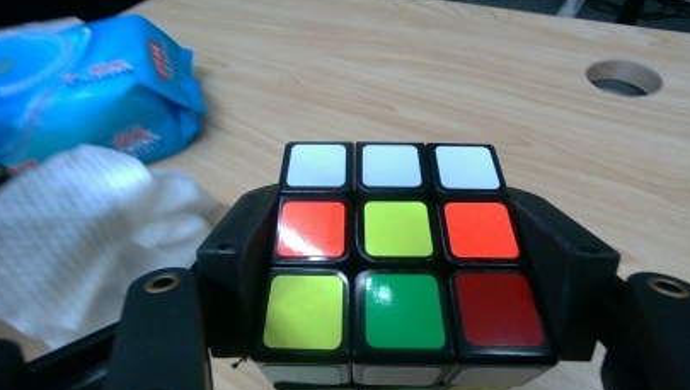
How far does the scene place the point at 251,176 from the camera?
25.3cm

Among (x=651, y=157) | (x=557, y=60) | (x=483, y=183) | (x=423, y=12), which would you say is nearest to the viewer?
(x=483, y=183)

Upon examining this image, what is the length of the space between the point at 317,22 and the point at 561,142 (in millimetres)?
274

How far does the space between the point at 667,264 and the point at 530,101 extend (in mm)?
140

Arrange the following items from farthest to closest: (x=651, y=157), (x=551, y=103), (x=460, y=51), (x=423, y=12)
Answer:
(x=423, y=12), (x=460, y=51), (x=551, y=103), (x=651, y=157)

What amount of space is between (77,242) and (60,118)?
0.131 metres

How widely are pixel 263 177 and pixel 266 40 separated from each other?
0.200 metres

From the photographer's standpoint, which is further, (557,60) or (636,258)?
(557,60)

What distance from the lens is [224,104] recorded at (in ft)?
1.032

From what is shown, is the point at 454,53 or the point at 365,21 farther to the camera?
the point at 365,21

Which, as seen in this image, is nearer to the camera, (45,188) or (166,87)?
(45,188)

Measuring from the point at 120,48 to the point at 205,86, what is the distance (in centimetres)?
8.3

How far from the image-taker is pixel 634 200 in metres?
0.204

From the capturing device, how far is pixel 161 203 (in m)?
0.164

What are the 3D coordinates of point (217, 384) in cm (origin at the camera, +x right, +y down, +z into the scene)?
(-5.8, 8.6, 16.8)

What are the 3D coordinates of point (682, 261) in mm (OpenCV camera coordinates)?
(166, 33, 178)

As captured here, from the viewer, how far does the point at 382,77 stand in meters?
0.313

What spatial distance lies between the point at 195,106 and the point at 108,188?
13.1 cm

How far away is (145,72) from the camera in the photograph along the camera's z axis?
24.5cm

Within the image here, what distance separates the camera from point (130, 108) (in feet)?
0.792

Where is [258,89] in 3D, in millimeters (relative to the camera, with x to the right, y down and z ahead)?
(-75, -92, 323)

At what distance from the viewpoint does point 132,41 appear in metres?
0.267

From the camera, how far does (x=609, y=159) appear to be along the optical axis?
0.740 ft
